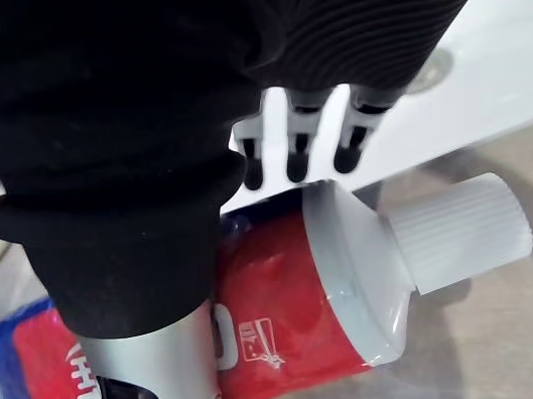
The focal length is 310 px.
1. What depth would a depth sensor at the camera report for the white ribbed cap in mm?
~103 mm
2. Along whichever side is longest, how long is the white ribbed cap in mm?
~44 mm
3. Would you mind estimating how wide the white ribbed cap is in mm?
~31 mm
